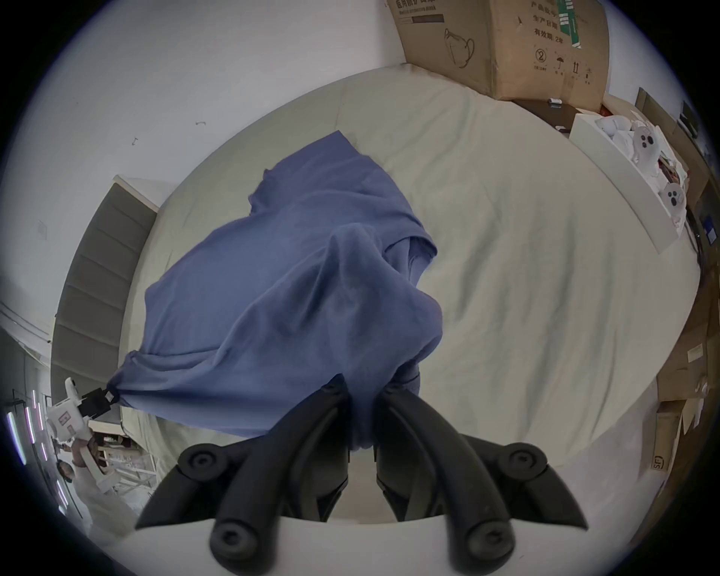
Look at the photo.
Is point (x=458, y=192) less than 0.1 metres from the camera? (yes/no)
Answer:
No
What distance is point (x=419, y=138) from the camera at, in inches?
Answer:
11.2 inches
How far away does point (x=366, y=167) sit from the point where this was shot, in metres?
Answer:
0.287 metres
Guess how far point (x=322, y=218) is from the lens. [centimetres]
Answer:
27.2 centimetres
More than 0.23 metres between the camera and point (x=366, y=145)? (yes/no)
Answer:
Yes
